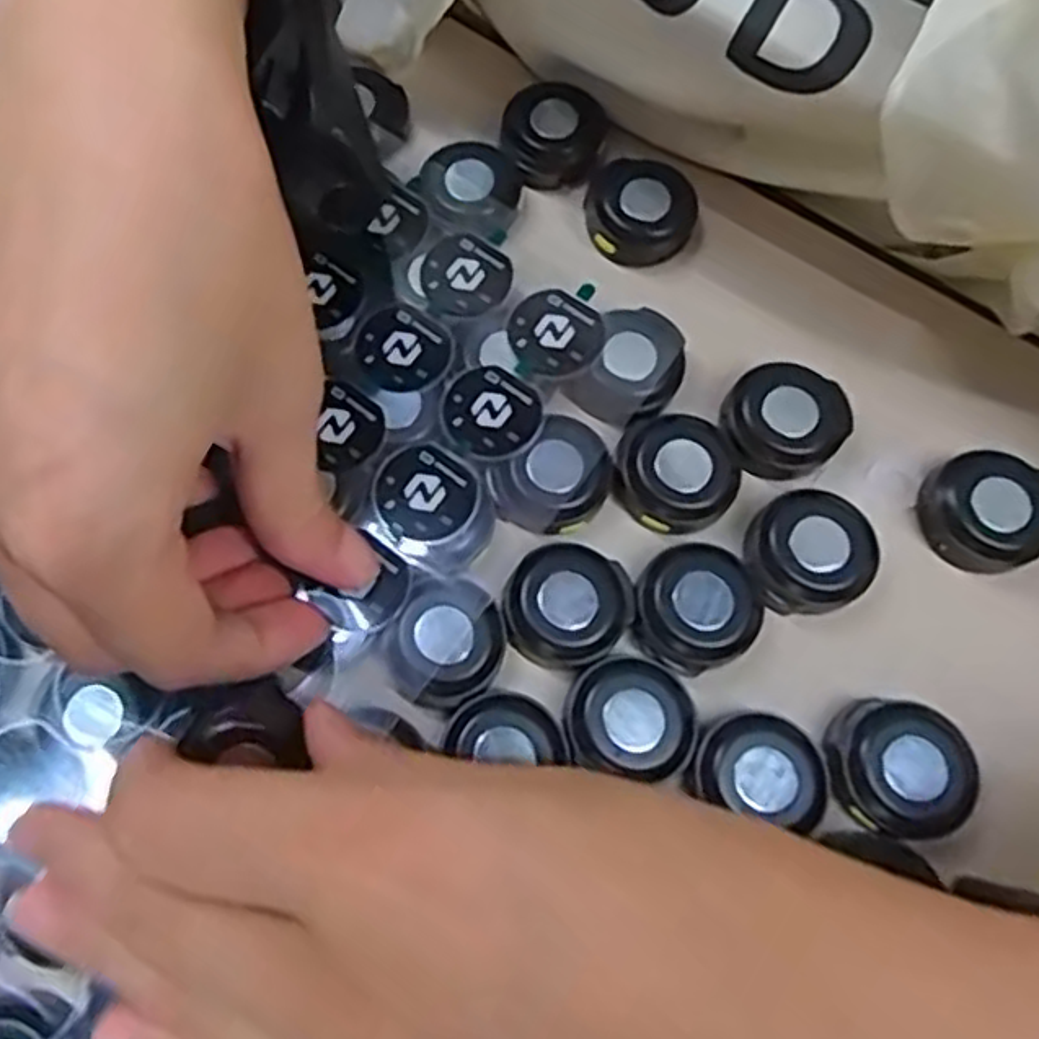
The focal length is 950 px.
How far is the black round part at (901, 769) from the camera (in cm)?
21.2
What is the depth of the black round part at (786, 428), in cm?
24.5
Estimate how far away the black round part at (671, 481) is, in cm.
24.0
